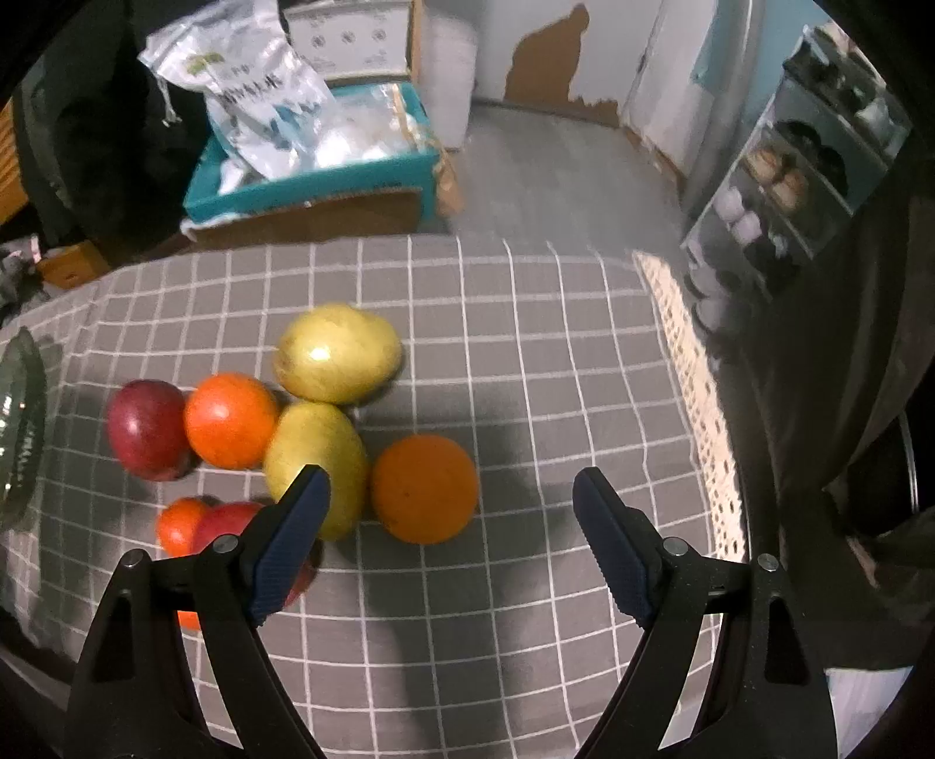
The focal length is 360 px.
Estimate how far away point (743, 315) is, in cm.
73.3
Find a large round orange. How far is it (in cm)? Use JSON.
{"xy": [423, 480], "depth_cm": 18.1}
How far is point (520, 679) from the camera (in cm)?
16.8
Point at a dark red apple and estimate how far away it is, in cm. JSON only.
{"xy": [151, 446], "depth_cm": 16.3}
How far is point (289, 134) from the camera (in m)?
0.380
